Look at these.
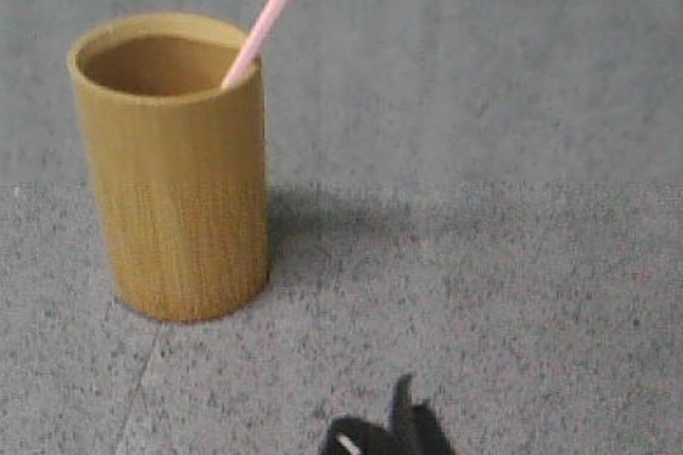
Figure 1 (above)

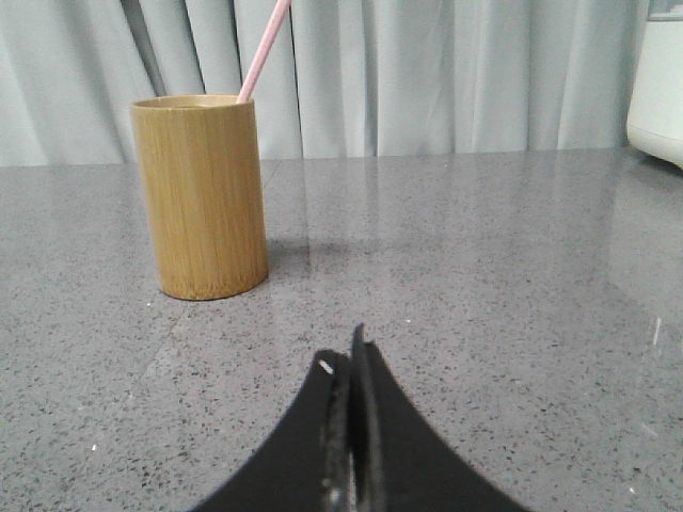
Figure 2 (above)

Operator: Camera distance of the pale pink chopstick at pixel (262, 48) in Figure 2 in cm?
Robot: roughly 34.2 centimeters
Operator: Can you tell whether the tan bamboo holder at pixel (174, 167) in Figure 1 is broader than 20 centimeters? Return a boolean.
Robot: false
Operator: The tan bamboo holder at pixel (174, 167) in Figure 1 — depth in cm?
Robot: roughly 36.6 centimeters
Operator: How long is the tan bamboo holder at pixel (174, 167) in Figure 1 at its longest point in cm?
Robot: roughly 14.5 centimeters
